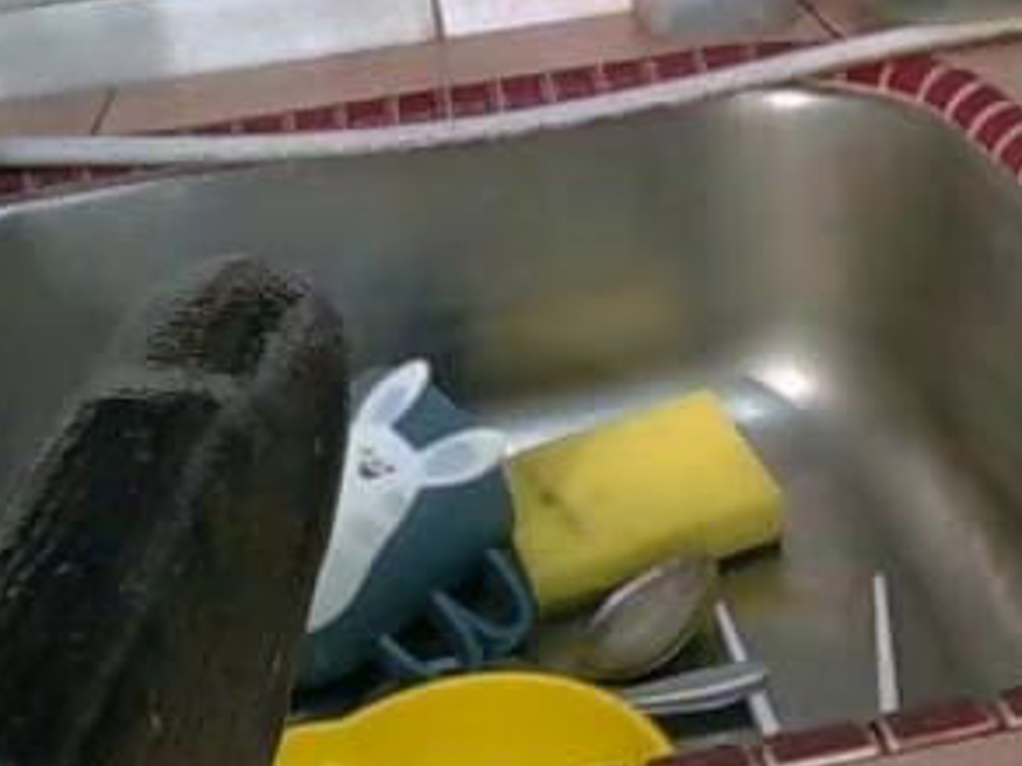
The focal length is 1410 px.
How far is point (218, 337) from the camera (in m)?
0.087
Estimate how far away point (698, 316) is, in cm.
55.9
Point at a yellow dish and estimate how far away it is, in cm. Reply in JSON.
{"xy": [474, 732], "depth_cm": 38.2}
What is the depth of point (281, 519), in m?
0.085
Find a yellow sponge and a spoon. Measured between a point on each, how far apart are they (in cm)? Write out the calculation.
Yellow sponge: pixel (659, 484), depth ≈ 51.4 cm
Spoon: pixel (645, 624), depth ≈ 47.4 cm
Offset in the image plane ≈ 4.1 cm
Depth offset = 51.4 − 47.4 = 4.0 cm
Straight-line distance = √(offset in the image plane² + depth offset²) = √(4.1² + 4.0²) = 5.7 cm
